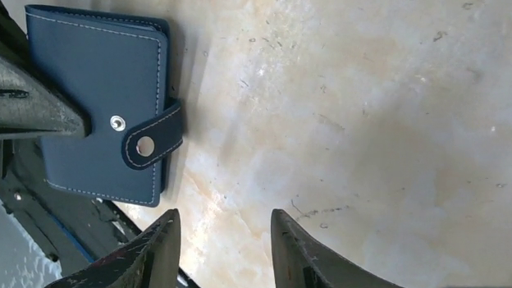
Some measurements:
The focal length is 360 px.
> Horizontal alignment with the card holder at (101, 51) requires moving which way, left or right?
Left, no doubt.
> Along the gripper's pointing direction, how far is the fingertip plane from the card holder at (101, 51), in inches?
Close to 3.0 in.
